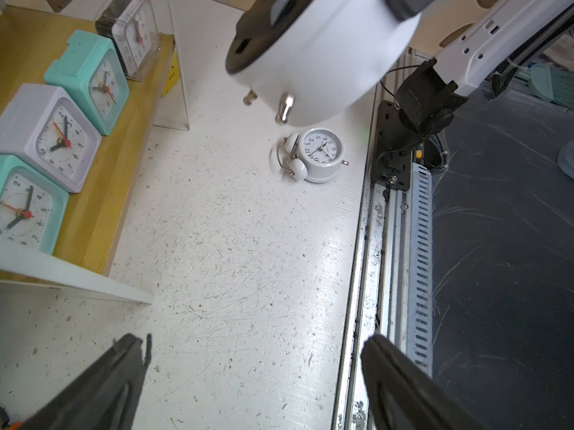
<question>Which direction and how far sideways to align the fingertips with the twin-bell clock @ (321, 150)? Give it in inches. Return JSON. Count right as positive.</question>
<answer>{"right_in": 4.6}</answer>
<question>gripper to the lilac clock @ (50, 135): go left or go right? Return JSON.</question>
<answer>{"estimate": "left"}</answer>
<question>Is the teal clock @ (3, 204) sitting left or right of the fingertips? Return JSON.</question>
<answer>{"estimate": "left"}</answer>
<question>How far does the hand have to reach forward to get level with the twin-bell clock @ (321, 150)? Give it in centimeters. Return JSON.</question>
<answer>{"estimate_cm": 36.0}</answer>
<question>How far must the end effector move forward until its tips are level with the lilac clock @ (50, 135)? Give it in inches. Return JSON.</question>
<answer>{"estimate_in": 5.0}</answer>
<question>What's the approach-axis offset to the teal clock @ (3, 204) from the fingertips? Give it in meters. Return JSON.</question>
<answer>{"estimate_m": 0.084}</answer>
